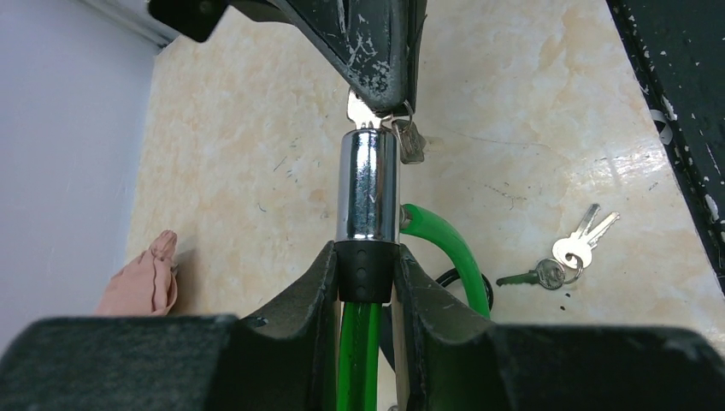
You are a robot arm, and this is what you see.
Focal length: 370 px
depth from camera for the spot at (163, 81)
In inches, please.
27.0
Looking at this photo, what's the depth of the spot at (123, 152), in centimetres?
67.1
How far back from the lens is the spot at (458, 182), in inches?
11.4
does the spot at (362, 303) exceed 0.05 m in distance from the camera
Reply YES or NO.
YES
